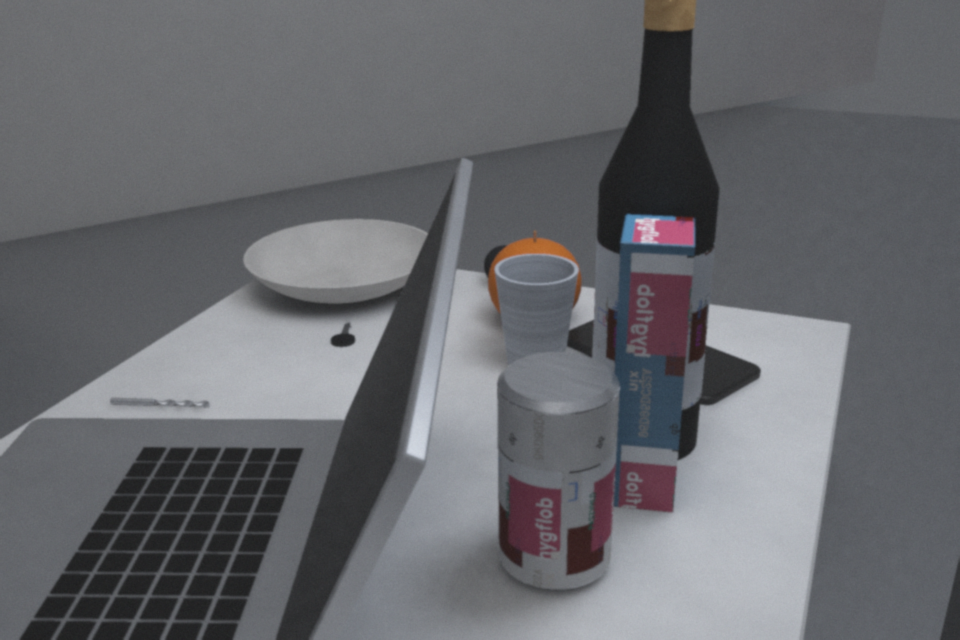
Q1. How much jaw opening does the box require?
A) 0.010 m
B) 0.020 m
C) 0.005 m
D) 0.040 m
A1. D

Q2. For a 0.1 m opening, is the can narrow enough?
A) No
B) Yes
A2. B

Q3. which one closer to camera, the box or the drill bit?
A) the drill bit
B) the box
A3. B

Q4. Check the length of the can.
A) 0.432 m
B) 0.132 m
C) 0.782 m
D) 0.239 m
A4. B

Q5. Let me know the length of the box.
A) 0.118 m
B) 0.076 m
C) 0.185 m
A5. C

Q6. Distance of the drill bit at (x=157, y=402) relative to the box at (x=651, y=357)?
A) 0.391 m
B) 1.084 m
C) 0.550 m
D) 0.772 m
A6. A

